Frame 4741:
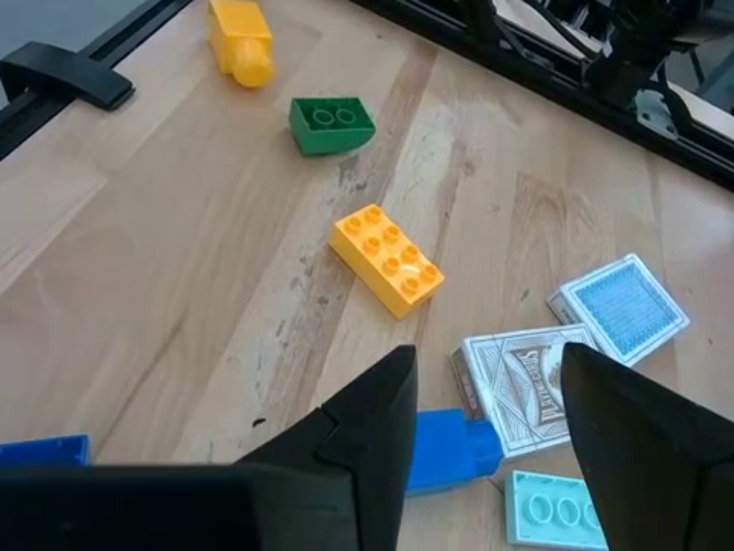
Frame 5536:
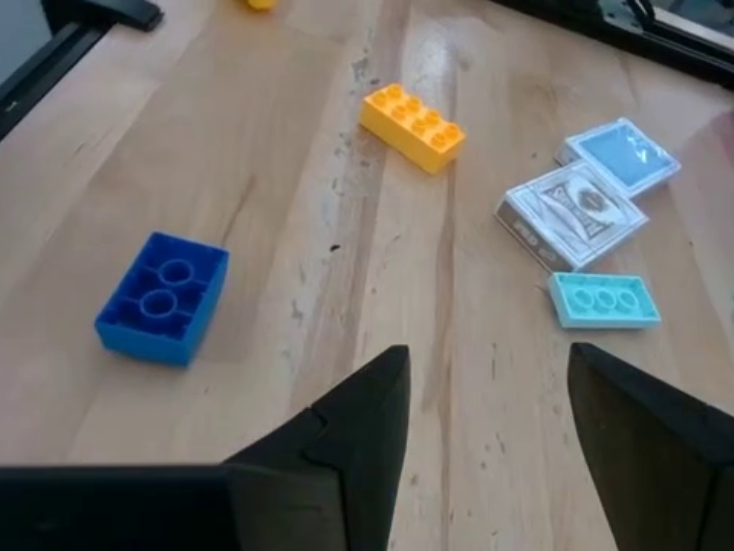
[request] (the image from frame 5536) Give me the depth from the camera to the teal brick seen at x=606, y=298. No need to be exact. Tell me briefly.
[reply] Roughly 291 millimetres from the viewpoint.
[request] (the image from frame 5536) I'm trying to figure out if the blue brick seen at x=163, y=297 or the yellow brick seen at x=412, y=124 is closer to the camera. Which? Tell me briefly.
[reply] The blue brick is the nearer one.
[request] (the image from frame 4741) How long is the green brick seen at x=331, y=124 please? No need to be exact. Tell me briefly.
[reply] My estimate is 53 millimetres.
